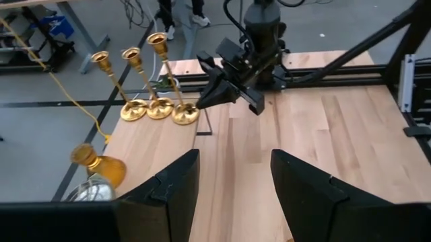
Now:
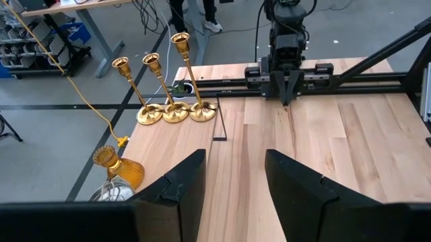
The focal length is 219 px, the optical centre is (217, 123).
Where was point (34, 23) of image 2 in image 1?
[11, 17]
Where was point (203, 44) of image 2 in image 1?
[191, 38]
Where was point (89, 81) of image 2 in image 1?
[74, 77]
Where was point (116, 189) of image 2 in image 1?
[95, 187]
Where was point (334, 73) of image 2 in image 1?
[317, 66]
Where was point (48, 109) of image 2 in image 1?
[30, 106]
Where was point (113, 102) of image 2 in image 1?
[99, 98]
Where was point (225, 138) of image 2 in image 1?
[210, 132]
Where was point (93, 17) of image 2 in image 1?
[76, 11]
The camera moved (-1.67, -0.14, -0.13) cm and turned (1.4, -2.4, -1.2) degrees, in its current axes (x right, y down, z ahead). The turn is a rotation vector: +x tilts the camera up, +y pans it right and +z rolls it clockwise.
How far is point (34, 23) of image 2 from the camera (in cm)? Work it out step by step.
Same point in image 1: (11, 17)
Lens distortion: small
Without the rotation = (11, 17) rotated by (-1.4, 2.4, 1.2) degrees = (32, 23)
Disparity in x = 32 - 34 = -2 px, too small to triangulate
Depth ~ 246.0 cm
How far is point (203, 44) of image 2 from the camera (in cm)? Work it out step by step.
Same point in image 1: (191, 38)
Lens distortion: small
Without the rotation = (191, 38) rotated by (-1.4, 2.4, 1.2) degrees = (202, 44)
Disparity in x = 202 - 203 = -1 px, too small to triangulate
Depth ~ 253.6 cm
